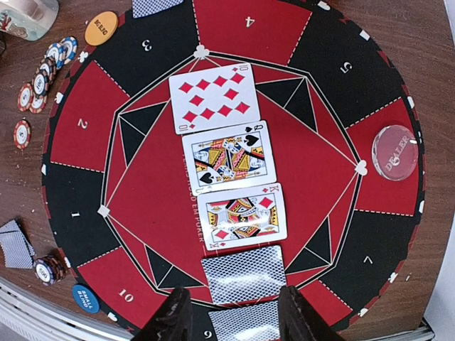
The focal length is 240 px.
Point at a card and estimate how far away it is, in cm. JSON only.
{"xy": [212, 99], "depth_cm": 23.4}
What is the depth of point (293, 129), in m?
0.233
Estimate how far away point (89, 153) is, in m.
0.246
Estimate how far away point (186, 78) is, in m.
0.233
